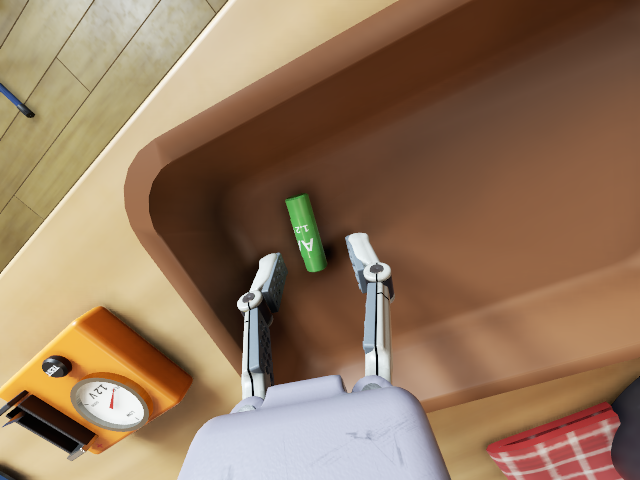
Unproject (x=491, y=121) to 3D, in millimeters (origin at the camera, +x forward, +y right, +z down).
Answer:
(127, 95, -66)

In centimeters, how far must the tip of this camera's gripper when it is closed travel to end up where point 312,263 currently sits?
1.5

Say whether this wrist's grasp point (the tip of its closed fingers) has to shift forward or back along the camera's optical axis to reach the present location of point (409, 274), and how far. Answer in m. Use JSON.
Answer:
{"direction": "forward", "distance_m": 0.031}

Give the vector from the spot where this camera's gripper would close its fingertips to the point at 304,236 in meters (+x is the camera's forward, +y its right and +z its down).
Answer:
(0.008, -0.007, -0.018)

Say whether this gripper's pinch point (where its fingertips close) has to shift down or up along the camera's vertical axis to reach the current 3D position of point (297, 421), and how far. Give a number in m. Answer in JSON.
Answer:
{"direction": "down", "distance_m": 0.023}

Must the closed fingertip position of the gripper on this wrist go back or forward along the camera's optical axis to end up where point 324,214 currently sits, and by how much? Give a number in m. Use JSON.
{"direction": "forward", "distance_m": 0.018}

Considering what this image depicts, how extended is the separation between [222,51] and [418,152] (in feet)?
0.40

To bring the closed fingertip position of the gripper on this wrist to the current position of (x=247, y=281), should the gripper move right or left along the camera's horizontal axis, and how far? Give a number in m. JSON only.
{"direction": "left", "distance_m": 0.047}

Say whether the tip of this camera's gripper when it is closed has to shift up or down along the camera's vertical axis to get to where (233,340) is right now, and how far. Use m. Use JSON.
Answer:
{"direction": "down", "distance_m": 0.045}

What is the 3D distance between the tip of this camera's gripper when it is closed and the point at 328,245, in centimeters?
2.9

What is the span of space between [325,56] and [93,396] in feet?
0.92

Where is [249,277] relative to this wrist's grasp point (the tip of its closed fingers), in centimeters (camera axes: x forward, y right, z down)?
(2.7, -4.6, 1.0)

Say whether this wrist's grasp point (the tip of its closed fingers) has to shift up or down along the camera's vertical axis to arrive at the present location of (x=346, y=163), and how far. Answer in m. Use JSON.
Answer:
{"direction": "up", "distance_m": 0.061}

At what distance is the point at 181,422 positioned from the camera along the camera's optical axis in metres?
0.23

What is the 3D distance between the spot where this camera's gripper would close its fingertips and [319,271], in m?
0.03

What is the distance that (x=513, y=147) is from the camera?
0.13m

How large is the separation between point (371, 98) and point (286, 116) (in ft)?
0.14

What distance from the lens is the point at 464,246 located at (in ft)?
0.50

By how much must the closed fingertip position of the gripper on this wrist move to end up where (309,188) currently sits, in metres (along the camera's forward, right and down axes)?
(0.013, -0.004, -0.048)

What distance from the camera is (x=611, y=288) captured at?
0.15 meters
